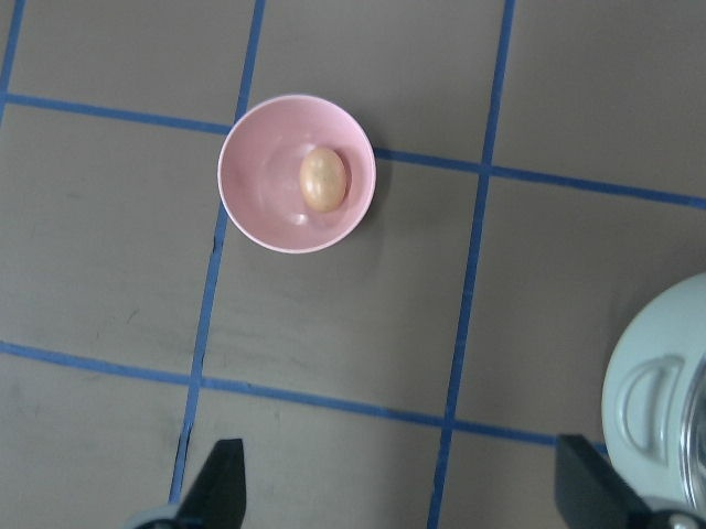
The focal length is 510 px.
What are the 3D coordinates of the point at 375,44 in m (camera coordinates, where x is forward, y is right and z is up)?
(0.495, 0.017, 0.213)

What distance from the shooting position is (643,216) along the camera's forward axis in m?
0.48

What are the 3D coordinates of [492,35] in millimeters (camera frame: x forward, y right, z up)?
(492, 130, 220)

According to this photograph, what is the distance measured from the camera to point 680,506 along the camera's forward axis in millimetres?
365

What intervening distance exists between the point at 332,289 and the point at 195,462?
214 millimetres

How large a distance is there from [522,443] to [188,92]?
46.8 centimetres

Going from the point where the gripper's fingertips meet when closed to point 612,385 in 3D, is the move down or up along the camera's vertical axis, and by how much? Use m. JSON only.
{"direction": "down", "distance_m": 0.039}

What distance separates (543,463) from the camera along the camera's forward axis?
48.3cm

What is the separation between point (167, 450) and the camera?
49.4cm

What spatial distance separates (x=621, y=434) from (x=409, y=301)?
0.21m

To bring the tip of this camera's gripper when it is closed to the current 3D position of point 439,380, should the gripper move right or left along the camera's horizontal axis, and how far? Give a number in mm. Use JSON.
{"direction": "right", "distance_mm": 66}

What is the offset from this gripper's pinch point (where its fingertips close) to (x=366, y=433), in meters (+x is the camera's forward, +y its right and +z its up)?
(0.328, -0.003, -0.105)

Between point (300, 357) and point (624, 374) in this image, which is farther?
point (300, 357)

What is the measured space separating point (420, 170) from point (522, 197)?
0.329 ft

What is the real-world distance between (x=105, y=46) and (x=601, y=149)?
494mm

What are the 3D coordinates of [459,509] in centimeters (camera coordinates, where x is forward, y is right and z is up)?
(48.4, 9.7, -23.4)

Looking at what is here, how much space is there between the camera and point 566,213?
19.15 inches

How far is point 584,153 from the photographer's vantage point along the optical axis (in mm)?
487

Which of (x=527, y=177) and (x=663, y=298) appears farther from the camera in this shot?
(x=527, y=177)

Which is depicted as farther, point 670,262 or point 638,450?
point 670,262

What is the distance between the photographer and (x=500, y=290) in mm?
487

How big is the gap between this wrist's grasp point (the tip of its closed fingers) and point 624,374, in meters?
0.30

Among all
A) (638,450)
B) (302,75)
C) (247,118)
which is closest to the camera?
(638,450)

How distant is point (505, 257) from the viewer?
0.49 meters

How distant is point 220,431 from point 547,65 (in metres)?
0.47

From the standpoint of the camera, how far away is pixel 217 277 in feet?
1.63

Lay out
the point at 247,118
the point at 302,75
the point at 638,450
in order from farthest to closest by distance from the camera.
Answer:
1. the point at 302,75
2. the point at 247,118
3. the point at 638,450
